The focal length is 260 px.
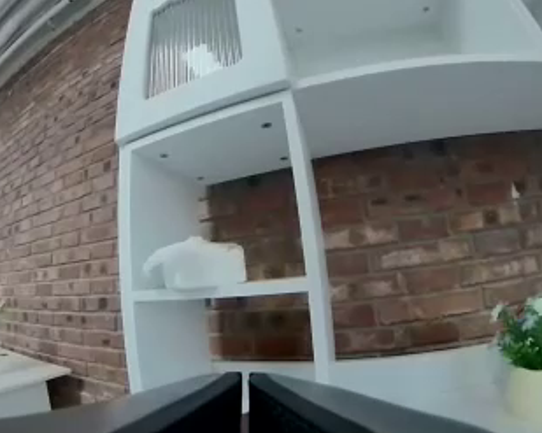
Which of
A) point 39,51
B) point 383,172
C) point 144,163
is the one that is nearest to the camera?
point 144,163

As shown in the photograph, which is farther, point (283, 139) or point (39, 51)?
point (39, 51)

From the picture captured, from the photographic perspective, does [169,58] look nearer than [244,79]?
No

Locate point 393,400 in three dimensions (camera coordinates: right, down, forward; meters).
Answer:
(0.240, 0.342, 0.414)

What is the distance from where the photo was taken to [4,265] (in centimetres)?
90.1

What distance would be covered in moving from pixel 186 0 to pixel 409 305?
766mm

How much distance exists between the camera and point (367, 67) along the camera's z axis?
32.0 cm

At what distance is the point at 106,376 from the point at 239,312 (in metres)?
0.53

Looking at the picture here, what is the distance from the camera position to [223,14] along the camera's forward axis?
39.0 cm

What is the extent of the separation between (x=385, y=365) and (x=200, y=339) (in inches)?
14.39

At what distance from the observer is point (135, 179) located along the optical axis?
395 millimetres

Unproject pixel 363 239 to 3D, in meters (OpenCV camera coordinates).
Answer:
(0.207, 0.048, 0.576)

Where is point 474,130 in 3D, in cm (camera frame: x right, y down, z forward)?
(41.5, -18.2, 47.1)

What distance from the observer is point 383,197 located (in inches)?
22.95

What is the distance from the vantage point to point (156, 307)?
0.39 metres

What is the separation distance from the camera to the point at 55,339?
2.422 ft

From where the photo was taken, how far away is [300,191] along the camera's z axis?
310 millimetres

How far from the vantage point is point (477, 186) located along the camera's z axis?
536 mm

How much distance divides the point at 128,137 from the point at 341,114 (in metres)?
0.34

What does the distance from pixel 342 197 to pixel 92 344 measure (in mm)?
880

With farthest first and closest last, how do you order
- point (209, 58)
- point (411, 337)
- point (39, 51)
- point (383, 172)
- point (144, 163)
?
point (39, 51)
point (383, 172)
point (411, 337)
point (144, 163)
point (209, 58)

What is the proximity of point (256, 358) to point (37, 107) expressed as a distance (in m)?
1.54

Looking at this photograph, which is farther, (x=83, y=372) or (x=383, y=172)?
(x=83, y=372)
